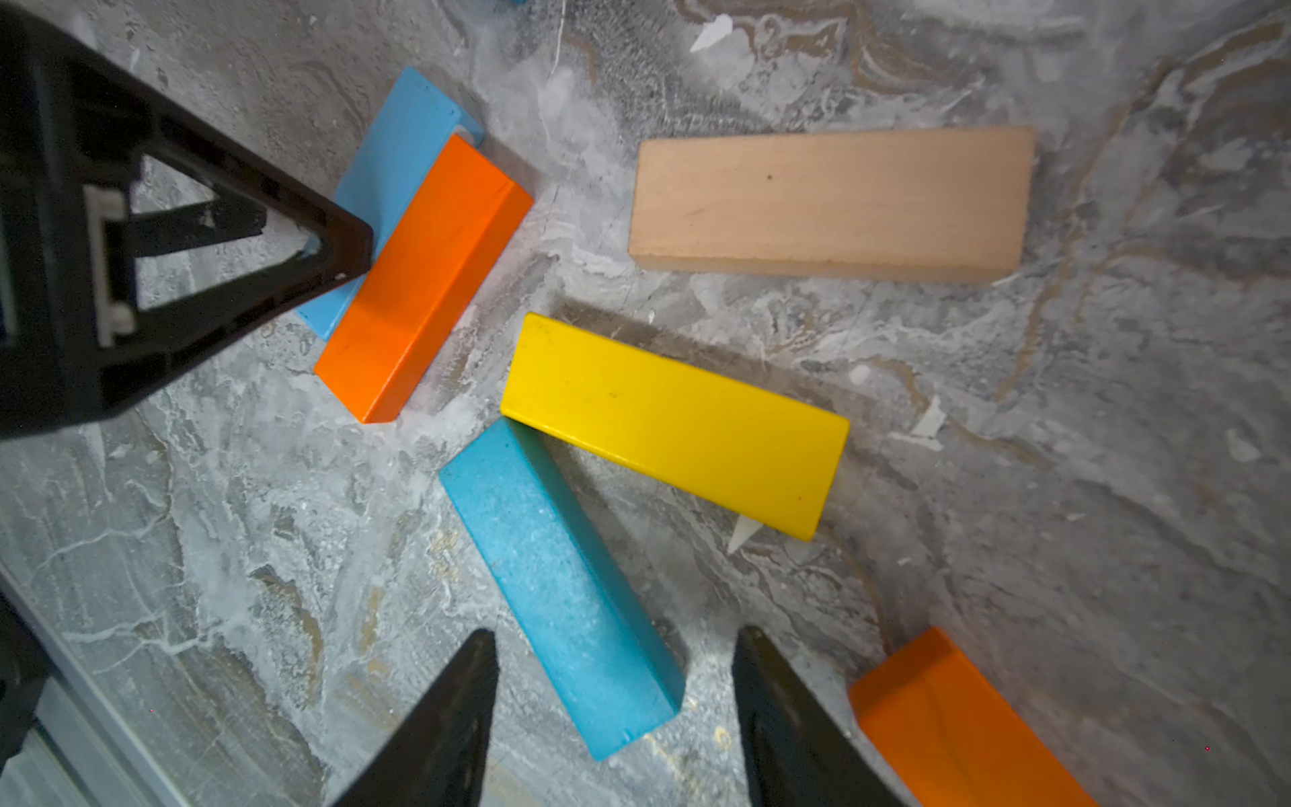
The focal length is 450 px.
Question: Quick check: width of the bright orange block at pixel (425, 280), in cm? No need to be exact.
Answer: Approx. 3 centimeters.

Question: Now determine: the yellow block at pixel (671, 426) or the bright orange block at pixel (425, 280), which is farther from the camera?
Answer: The bright orange block.

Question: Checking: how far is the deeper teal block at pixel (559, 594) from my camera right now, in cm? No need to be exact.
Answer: Approx. 13 centimeters.

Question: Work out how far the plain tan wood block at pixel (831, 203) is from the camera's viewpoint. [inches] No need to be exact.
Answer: Approx. 4 inches.

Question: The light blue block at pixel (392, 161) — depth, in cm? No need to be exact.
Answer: Approx. 15 centimeters.

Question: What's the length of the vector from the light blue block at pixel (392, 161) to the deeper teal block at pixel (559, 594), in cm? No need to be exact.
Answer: Approx. 14 centimeters.

